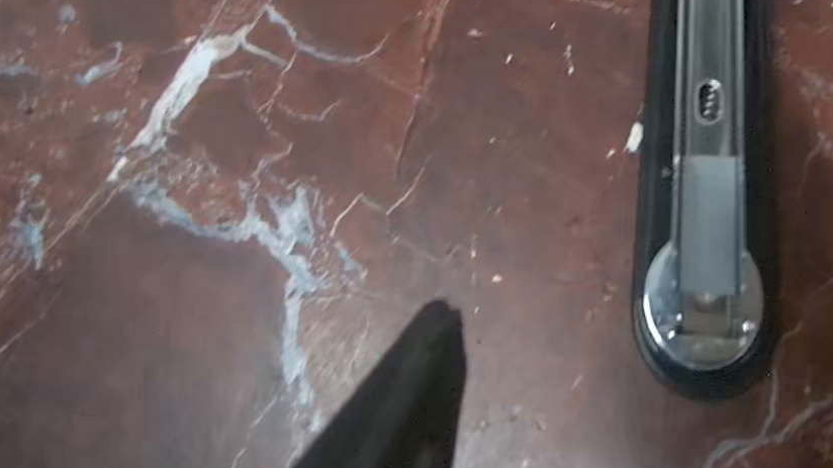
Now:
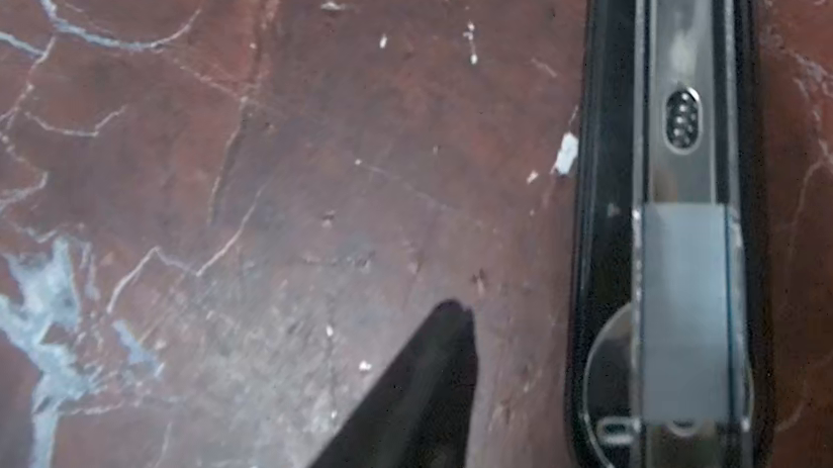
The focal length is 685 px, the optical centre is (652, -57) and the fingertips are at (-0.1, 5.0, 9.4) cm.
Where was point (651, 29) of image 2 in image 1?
[689, 44]
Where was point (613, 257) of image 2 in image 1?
[665, 202]
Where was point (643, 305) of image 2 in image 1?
[679, 223]
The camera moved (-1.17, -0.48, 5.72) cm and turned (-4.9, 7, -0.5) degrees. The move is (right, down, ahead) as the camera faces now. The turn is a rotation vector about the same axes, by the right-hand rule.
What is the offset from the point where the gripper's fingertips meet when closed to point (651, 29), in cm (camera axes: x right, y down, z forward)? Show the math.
Match in image 1: (689, 44)
Lens distortion: small
Without the rotation = (689, 44) rotated by (4.9, -7, 0.5) degrees = (605, -15)
Shift in x = 605 - 651 = -46 px
Pixels from centre = 605 - 652 = -47 px
Depth = (focal length * move right - pixels from centre * move ahead) / shift = (685 * (-1.17) - (-47) * 5.72) / (-46) = (-801.45 - (-268.84)) / (-46) = -532.61 / (-46) = 11.6 cm
Right of the camera = (x - centre x) * depth / focal length = (651 - 652) * 11.6 / 685 = 0.0 cm
Down from the camera = (y - centre y) * depth / focal length = (29 - (-57)) * 11.6 / 685 = 1.5 cm
From the fingertips = (right, down, depth) - fingertips = (0.0, 1.5, 11.6) - (-0.1, 5.0, 9.4) = (0.1, -3.5, 2.2) cm
Between the fingers? no
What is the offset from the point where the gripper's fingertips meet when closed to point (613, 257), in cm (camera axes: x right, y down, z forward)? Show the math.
Match in image 1: (665, 202)
Lens distortion: small
Without the rotation = (665, 202) rotated by (4.9, -7, 0.5) degrees = (580, 138)
Shift in y = 138 - 257 = -119 px
Pixels from centre = 138 - (-57) = 195 px
Depth = (focal length * move down - pixels from centre * move ahead) / shift = (685 * (-0.48) - 195 * 5.72) / (-119) = (-328.8 - 1115.4) / (-119) = -1444.2 / (-119) = 12.1 cm
Right of the camera ≈ -0.7 cm
Down from the camera ≈ 5.2 cm
From the fingertips = (right, down, depth) - fingertips = (-0.7, 5.2, 12.1) - (-0.1, 5.0, 9.4) = (-0.6, 0.2, 2.7) cm
Between the fingers? no
